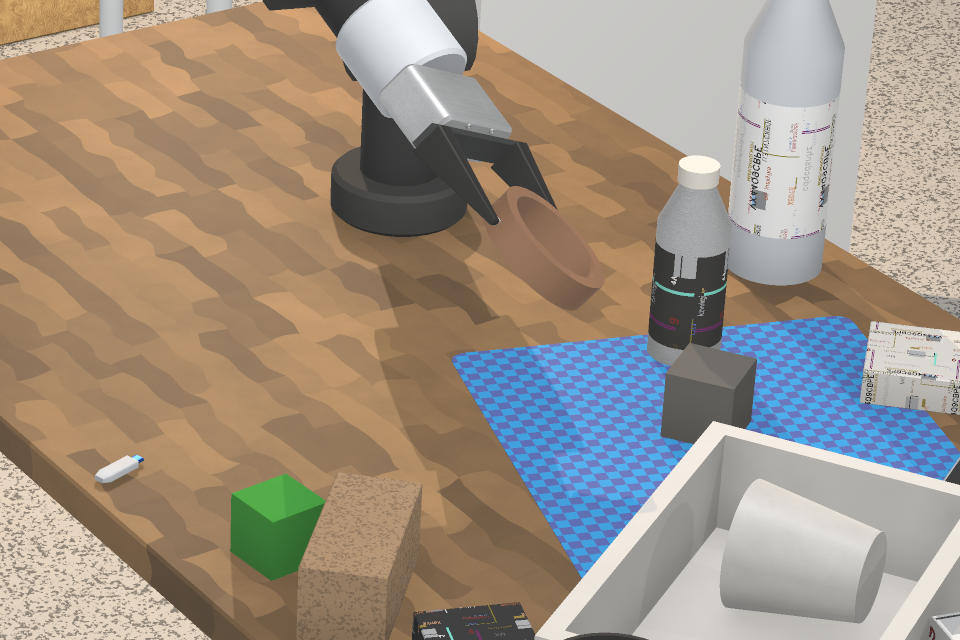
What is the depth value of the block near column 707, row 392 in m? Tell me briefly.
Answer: 2.50 m or so.
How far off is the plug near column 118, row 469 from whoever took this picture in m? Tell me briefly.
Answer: 2.44 m.
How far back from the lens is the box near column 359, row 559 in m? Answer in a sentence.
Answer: The camera is 2.25 m from the box near column 359, row 559.
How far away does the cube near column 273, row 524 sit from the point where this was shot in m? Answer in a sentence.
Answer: The depth is 2.31 m.
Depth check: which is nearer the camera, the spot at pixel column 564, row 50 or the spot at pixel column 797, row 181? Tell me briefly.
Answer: Closer: the spot at pixel column 797, row 181
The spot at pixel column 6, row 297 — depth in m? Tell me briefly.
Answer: Roughly 2.67 m from the viewpoint.
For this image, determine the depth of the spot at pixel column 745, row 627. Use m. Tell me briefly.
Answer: 2.31 m, roughly.
